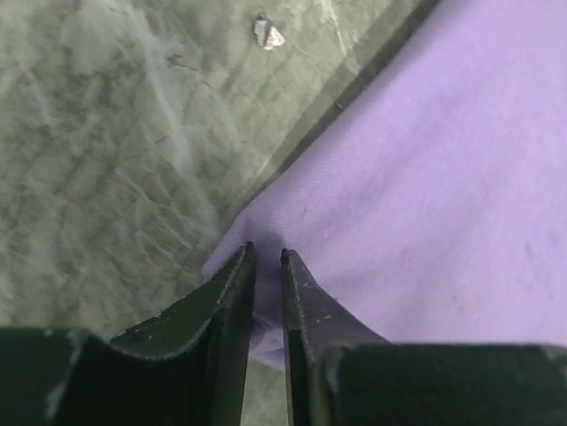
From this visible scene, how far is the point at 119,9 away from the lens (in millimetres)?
127

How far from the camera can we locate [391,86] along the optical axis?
0.163 meters

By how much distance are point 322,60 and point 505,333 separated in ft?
0.501

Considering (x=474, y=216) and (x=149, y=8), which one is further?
(x=474, y=216)

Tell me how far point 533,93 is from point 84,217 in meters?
0.192

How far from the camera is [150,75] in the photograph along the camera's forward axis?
134mm

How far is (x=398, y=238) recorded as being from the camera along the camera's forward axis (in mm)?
175

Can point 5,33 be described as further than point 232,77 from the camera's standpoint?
No

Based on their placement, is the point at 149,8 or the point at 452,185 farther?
the point at 452,185

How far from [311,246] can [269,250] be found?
0.051ft

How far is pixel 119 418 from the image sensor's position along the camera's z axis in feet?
0.143

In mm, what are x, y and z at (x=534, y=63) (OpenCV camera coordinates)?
(112, -67, 194)

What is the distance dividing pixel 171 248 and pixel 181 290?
0.016 m

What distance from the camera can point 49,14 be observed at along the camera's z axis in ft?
0.389

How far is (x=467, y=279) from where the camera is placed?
0.194 metres

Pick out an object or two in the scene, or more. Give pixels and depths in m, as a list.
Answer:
- small white scrap (265, 33): 0.149 m
- shirt (467, 157): 0.184 m

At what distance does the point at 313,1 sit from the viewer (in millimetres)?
157

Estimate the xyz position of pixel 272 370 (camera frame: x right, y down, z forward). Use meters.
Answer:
(-0.004, 0.062, 0.175)
